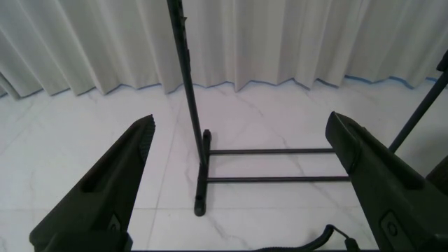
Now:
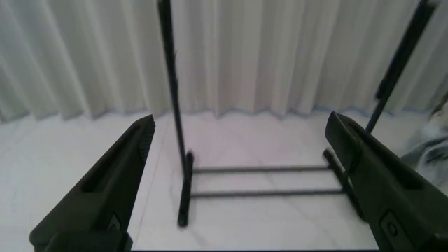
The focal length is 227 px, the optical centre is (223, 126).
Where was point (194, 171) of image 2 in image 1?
[211, 152]
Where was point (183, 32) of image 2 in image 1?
out of view
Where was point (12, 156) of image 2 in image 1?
[28, 135]
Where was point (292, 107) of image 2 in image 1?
[319, 78]
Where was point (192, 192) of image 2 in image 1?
[210, 176]
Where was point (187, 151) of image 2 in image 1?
[203, 132]
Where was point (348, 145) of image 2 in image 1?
on the gripper
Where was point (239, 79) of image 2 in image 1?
[260, 47]
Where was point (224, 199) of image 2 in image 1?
[244, 184]
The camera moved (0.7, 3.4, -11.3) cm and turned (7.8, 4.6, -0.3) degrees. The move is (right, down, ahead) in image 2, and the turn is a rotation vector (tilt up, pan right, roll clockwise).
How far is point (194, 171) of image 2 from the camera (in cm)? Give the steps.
Match in image 1: (211, 152)
Lens distortion: small
Without the rotation = (211, 152) rotated by (-7.8, -4.6, 0.3) degrees = (192, 184)
Shift in y = 184 - 171 = 13 px
Pixels from centre = 184 - 126 = 58 px
Depth = (focal length * move down - pixels from centre * move ahead) / shift = (227 * 3.4 - 58 * (-11.3)) / 13 = (771.8 - (-655.4)) / 13 = 1427.2 / 13 = 109.8 cm
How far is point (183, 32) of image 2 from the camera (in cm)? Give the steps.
Match in image 1: out of view, so can't triangulate
Depth: about 120.0 cm
